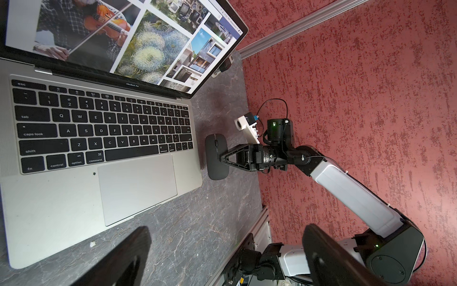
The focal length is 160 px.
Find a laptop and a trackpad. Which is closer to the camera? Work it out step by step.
Laptop: pixel (105, 67), depth ≈ 24.3 cm
Trackpad: pixel (137, 183), depth ≈ 28.3 cm
Compare the depths: 24.3 < 28.3
Closer to the camera: laptop
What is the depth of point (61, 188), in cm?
20.3
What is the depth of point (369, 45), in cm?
57.8
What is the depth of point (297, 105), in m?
0.71
